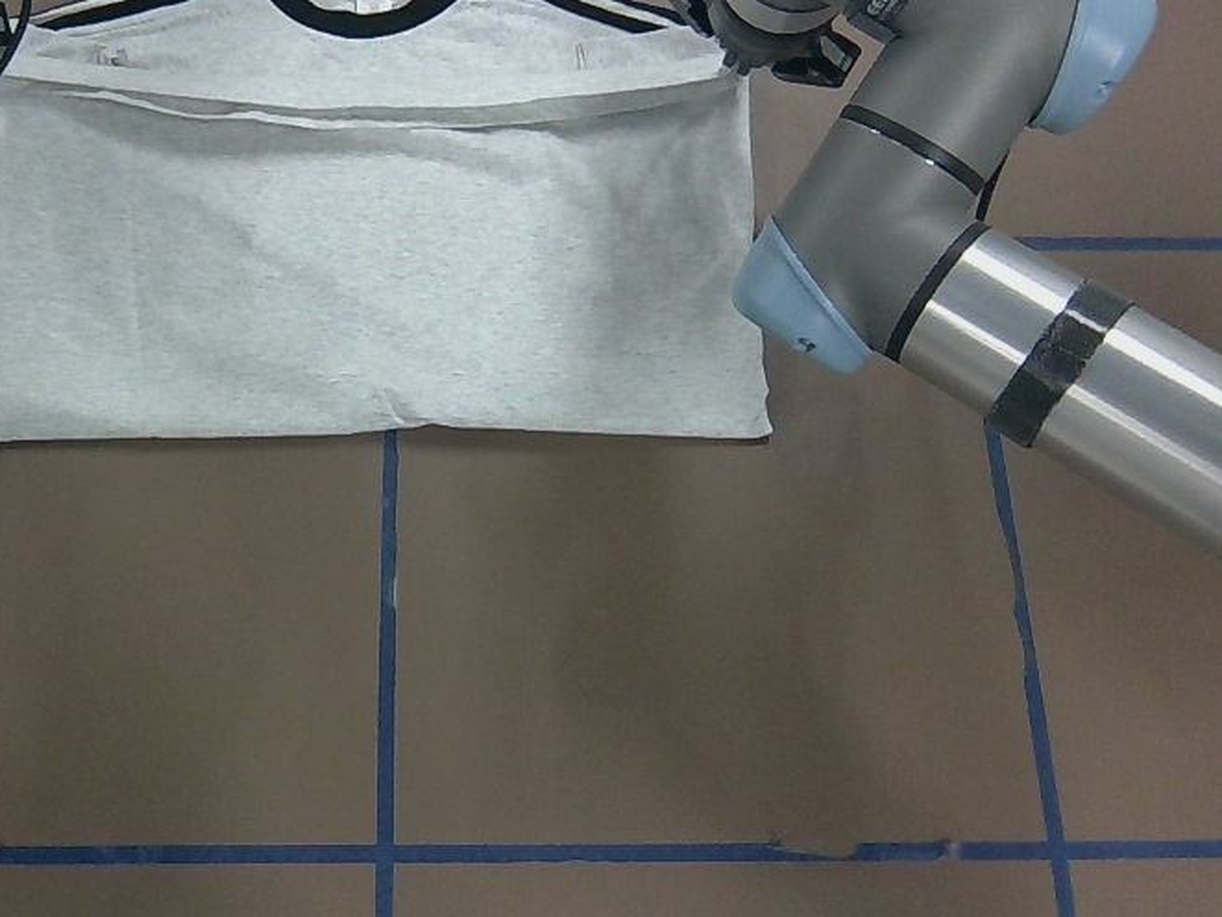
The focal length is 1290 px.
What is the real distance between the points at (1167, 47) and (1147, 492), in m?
0.570
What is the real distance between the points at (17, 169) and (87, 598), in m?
0.300
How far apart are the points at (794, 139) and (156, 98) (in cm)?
45.6
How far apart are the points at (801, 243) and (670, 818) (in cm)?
35.8
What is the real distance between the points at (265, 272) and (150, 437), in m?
0.138
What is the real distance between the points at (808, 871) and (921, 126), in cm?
43.6
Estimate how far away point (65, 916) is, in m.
0.740
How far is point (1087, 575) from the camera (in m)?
0.821
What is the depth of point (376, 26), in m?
0.953
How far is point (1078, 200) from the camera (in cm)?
91.7
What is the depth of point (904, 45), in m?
0.599
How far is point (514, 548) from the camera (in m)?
0.823
